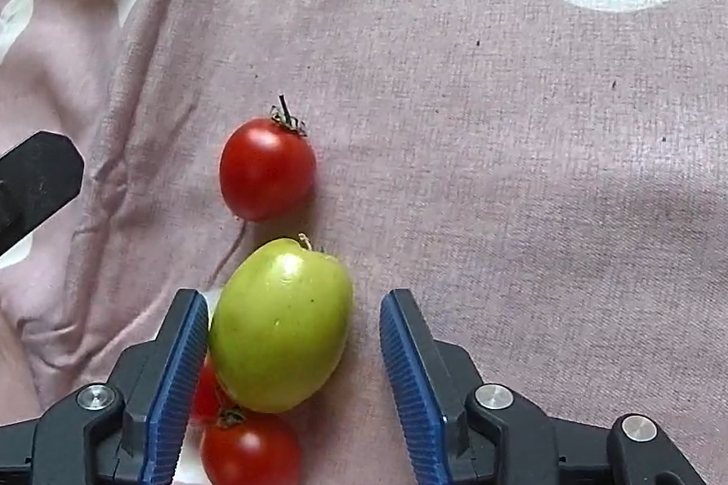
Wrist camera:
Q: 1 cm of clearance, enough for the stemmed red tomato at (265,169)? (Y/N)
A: N.
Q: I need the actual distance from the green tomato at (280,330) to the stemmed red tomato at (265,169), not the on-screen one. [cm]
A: 4.5 cm.
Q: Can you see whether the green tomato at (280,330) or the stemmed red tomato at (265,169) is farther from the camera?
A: The stemmed red tomato.
